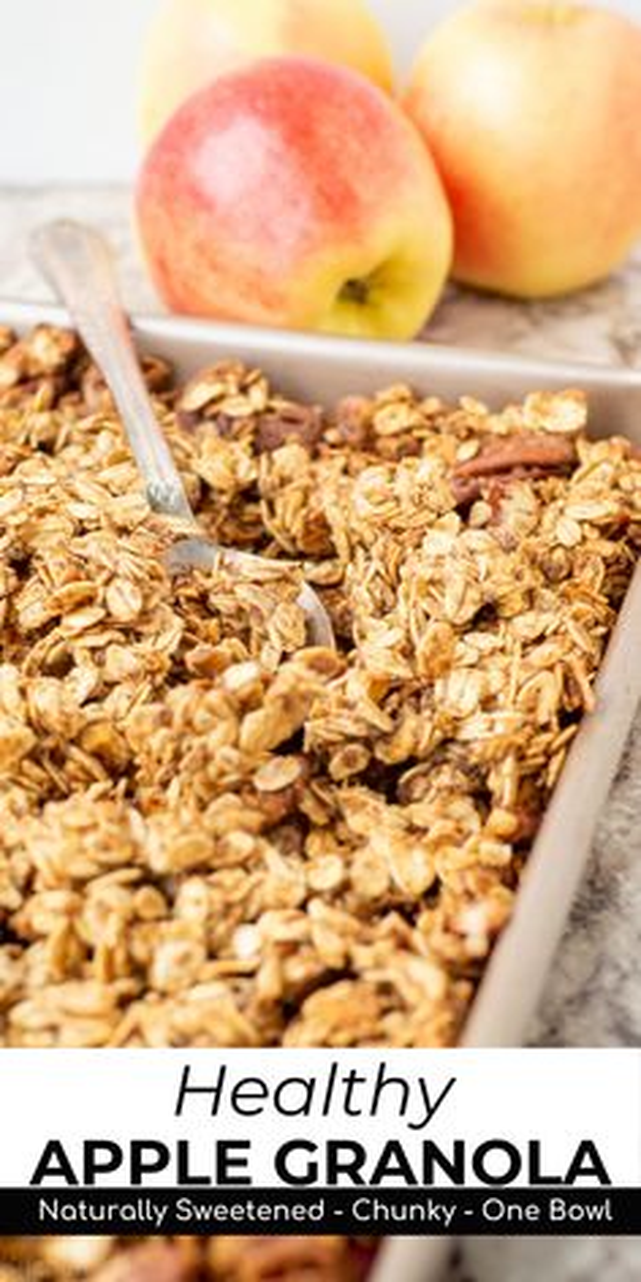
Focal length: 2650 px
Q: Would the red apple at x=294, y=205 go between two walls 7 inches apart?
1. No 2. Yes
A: 2.
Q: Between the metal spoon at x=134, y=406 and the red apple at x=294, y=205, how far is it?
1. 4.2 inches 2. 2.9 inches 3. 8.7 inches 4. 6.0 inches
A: 2.
